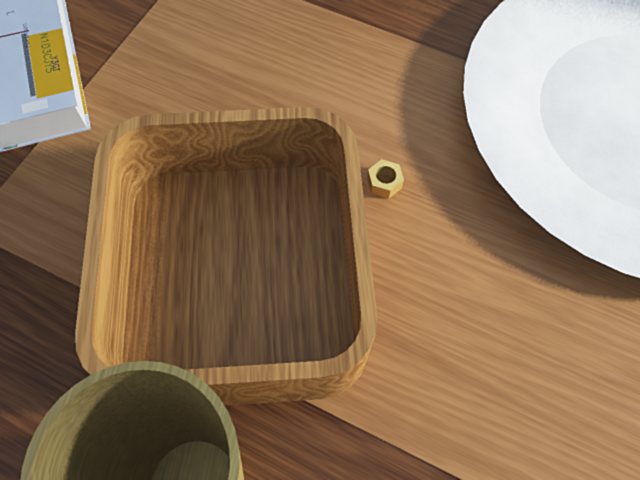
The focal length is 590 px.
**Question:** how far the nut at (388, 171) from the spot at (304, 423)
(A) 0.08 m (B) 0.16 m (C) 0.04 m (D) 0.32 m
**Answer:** B

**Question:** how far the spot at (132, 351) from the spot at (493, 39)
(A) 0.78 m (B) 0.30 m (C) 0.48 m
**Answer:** B

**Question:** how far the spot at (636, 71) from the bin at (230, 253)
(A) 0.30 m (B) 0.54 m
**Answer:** A

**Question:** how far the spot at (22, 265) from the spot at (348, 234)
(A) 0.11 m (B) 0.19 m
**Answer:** B

